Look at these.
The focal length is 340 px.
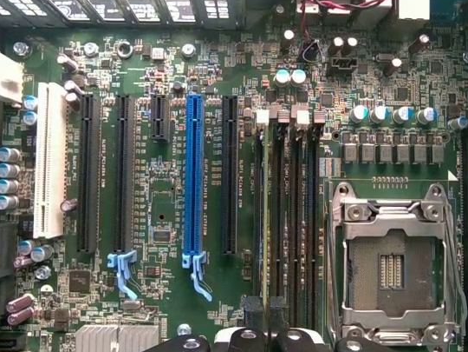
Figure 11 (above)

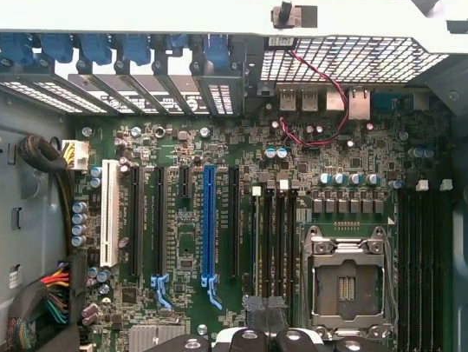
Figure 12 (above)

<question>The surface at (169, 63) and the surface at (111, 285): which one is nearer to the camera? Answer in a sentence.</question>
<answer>Looking at the surface at (169, 63) and the surface at (111, 285), the camera sits closer to the surface at (169, 63).</answer>
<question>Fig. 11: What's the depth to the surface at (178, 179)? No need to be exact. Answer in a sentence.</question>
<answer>The estimated depth of the surface at (178, 179) from the camera is 20 cm.</answer>
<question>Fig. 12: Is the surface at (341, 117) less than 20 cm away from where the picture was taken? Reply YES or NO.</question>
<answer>NO.</answer>
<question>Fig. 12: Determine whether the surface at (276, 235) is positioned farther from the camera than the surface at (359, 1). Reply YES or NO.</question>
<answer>YES.</answer>
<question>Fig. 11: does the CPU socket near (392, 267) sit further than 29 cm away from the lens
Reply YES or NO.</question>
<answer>NO.</answer>
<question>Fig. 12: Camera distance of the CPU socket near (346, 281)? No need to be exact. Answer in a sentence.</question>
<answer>The camera sees the CPU socket near (346, 281) at a depth of 28 cm.</answer>
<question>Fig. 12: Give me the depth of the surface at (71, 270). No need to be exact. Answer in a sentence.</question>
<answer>The distance between the lens and the surface at (71, 270) is 27 cm.</answer>
